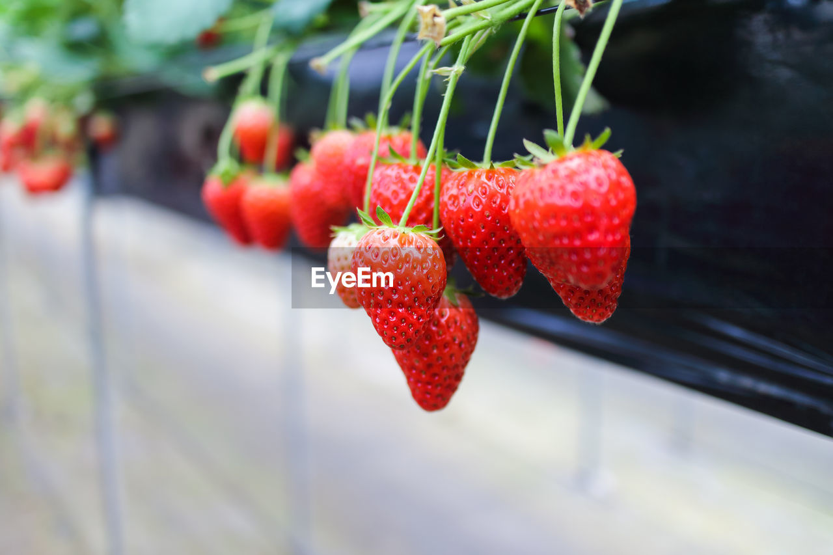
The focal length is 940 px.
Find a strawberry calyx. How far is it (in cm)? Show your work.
Pixel: (558, 148)
Edges: (515, 157), (610, 136)
Size in the image = √((610 − 515)² + (157 − 136)²) = 97 px
Actual size ≈ 2.9 cm
Distance = focal length × actual size / size in the image = 940 × 2.9 / 97 = 28.1 cm
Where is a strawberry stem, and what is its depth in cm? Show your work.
Pixel: (439, 125)
Edges: (404, 225), (469, 35)
Size in the image = √((469 − 404)² + (225 − 35)²) = 201 px
Actual size ≈ 6.2 cm
Distance = focal length × actual size / size in the image = 940 × 6.2 / 201 = 29.0 cm
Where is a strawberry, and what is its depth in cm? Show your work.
Pixel: (576, 216)
Edges: (574, 285), (579, 150)
Size in the image = √((579 − 574)² + (285 − 150)²) = 135 px
Actual size ≈ 4.0 cm
Distance = focal length × actual size / size in the image = 940 × 4.0 / 135 = 27.9 cm
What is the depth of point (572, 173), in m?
0.276
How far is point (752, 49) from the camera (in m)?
0.401
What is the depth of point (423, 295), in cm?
31.3
